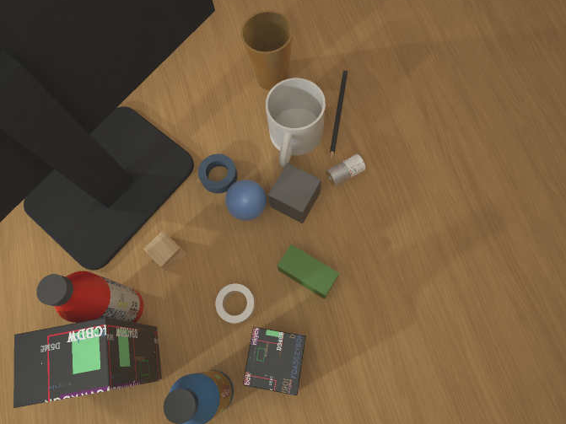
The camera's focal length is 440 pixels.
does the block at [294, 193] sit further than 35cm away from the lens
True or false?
True

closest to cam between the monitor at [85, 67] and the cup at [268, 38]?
The monitor

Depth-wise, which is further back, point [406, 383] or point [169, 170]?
Point [169, 170]

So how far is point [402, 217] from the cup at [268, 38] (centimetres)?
32.5cm

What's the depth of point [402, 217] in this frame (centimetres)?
60.5cm

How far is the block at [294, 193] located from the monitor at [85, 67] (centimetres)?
28.4cm

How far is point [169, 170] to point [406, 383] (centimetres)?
42.8cm

